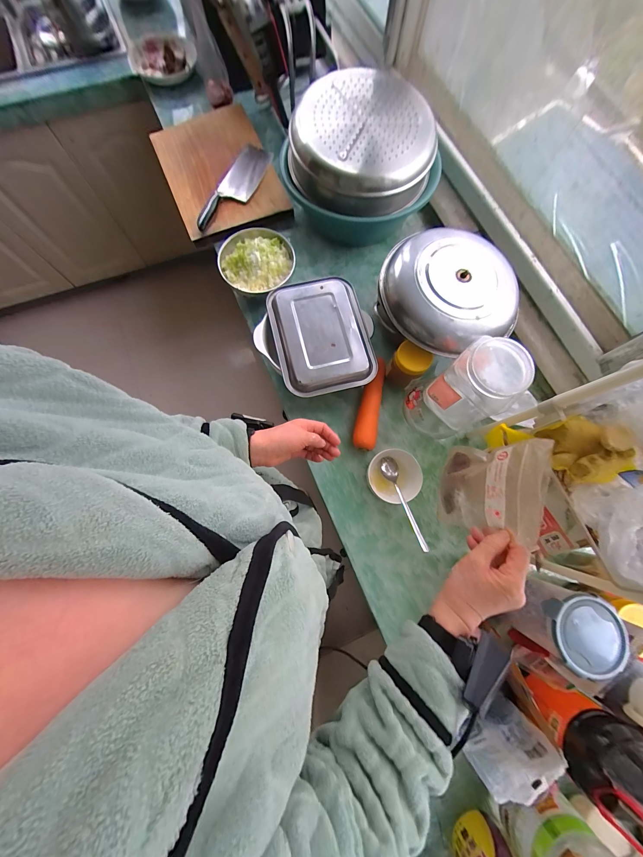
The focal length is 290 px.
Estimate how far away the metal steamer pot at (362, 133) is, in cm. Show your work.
Edges: (288, 141), (438, 141)
True size ≈ 33.4 cm
Size in the image = 438 - 288 = 150 px
Distance = focal length * true size / size in the image = 290 * 33.4 / 150 = 64.6 cm
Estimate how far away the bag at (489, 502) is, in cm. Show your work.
Edges: (530, 438), (530, 553)
True size ≈ 17.1 cm
Size in the image = 553 - 438 = 115 px
Distance = focal length * true size / size in the image = 290 * 17.1 / 115 = 43.1 cm
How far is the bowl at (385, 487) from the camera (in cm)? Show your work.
Edges: (367, 476), (422, 476)
True size ≈ 11.6 cm
Size in the image = 422 - 367 = 55 px
Distance = focal length * true size / size in the image = 290 * 11.6 / 55 = 61.2 cm
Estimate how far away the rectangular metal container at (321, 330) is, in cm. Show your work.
Edges: (307, 281), (332, 392)
True size ≈ 23.8 cm
Size in the image = sqrt((332 - 307)^2 + (392 - 281)^2) = 114 px
Distance = focal length * true size / size in the image = 290 * 23.8 / 114 = 60.5 cm
